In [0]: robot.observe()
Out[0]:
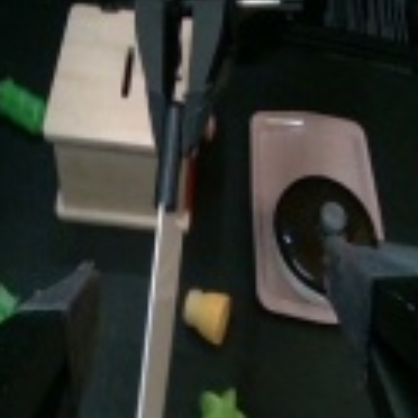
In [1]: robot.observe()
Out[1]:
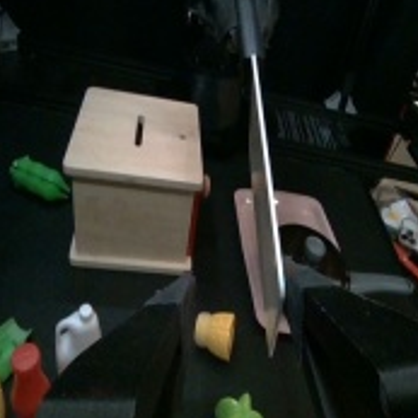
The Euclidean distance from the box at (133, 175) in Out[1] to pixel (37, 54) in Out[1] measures 462 mm.
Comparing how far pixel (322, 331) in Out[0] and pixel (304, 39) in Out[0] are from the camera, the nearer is pixel (322, 331) in Out[0].
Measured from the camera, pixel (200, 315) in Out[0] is 494 mm away.
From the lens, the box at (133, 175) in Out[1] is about 390 mm away.
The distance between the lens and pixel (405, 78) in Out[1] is 772 mm.
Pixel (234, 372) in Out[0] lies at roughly 500 mm from the camera.
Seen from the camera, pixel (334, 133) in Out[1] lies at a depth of 759 mm.
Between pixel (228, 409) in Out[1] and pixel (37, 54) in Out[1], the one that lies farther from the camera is pixel (37, 54) in Out[1].
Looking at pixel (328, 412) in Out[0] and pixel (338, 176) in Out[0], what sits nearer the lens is pixel (328, 412) in Out[0].
